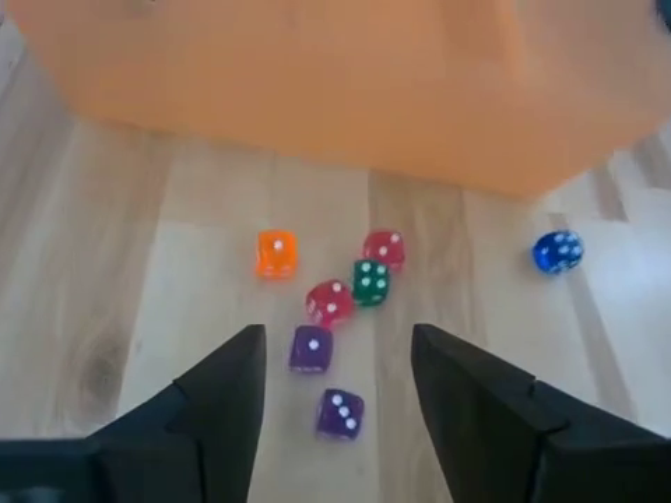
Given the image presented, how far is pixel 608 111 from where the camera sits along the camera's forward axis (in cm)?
17.0

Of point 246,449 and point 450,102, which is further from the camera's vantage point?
point 450,102

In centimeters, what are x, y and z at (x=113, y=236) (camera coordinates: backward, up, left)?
(-16.8, 0.6, 8.5)

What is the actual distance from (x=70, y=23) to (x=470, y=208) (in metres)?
0.176

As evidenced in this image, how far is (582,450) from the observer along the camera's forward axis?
2.10 inches

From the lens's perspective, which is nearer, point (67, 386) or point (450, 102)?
point (67, 386)

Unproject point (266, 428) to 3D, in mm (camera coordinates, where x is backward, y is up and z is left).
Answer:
(-149, -59, 23)

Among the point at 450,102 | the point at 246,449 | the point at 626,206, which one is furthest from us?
the point at 626,206

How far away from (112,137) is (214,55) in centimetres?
6.5

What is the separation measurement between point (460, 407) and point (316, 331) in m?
0.079

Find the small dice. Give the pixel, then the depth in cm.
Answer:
(329, 302), 16.1 cm

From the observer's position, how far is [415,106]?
17.5cm

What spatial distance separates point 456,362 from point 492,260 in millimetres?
129

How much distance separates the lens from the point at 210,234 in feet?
0.583

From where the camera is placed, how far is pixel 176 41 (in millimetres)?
154

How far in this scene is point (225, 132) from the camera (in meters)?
0.195

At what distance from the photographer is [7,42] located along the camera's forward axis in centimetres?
20.1

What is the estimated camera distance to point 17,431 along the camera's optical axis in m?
0.131
